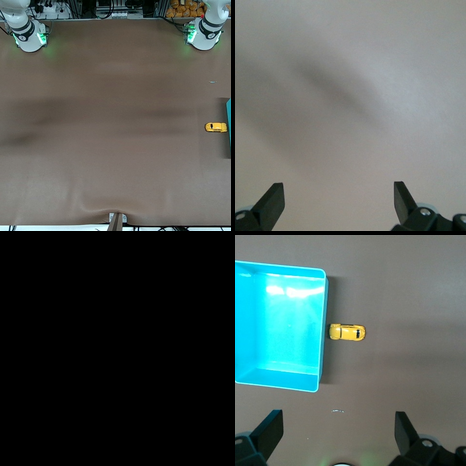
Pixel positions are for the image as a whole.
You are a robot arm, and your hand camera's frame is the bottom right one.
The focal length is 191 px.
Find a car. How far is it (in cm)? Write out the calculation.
Pixel: (347, 332)
Edges: (329, 331), (365, 333)
Size in pixels = sqrt((365 - 329)^2 + (333 - 331)^2) = 36 px
Real size ≈ 10.7 cm
Distance from the camera = focal length * real size / size in pixels = 191 * 10.7 / 36 = 56.8 cm
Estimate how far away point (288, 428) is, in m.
0.673
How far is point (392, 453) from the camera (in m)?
0.683
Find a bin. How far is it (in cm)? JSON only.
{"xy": [324, 318], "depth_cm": 52.7}
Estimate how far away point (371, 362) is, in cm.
60.4
